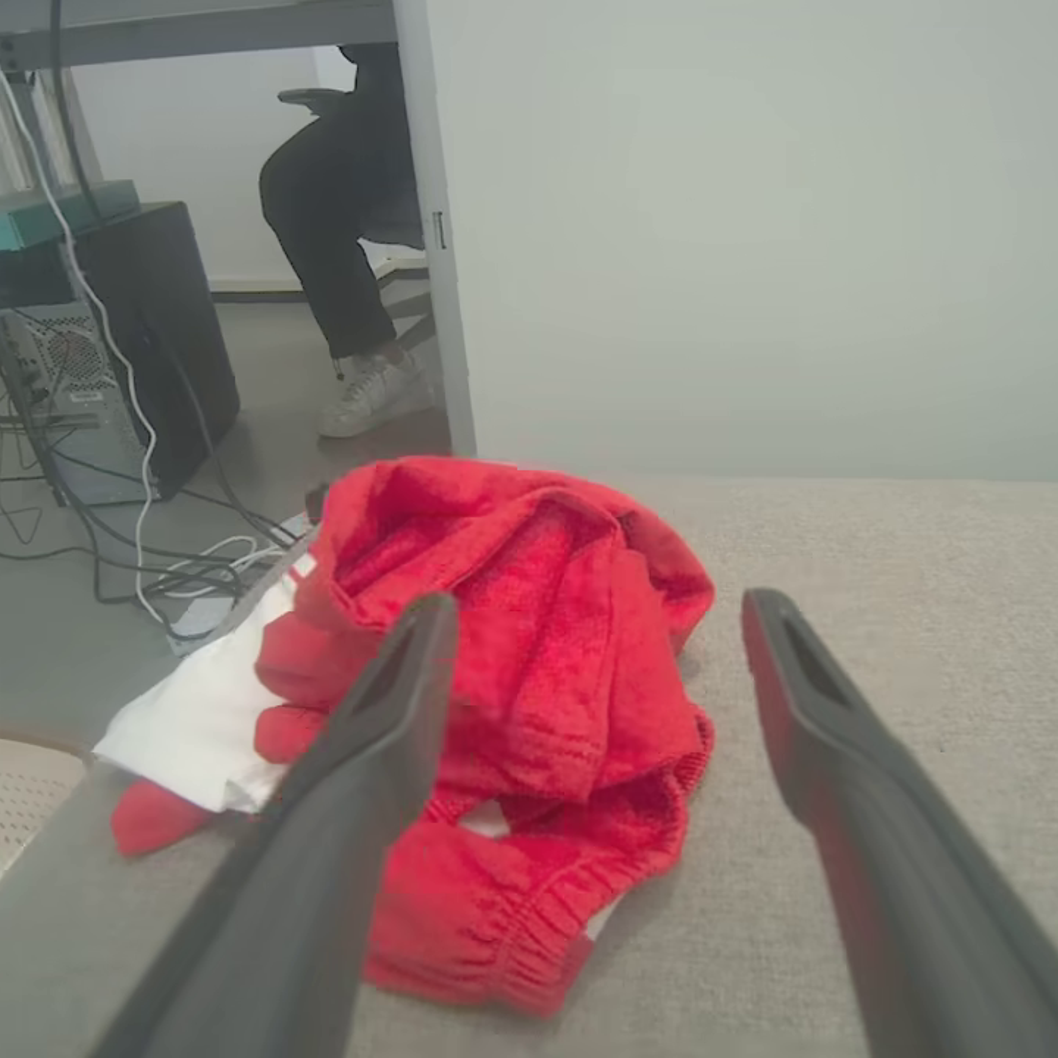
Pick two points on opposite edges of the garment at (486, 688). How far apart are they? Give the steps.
True size ≈ 15.9 cm
Opposite edges: (439, 1001), (520, 468)
Apparent size = √((520 − 439)² + (1001 − 468)²) = 539 px
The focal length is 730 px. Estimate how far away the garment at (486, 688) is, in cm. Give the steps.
Depth = focal length × true size ÷ apparent size = 730 × 15.9 ÷ 539 = 21.5 cm
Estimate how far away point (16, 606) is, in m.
1.078
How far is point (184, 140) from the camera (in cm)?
250.2
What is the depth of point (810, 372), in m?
0.751
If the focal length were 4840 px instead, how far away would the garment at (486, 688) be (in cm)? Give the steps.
Depth = focal length × true size ÷ apparent size = 4840 × 15.9 ÷ 539 = 142.8 cm
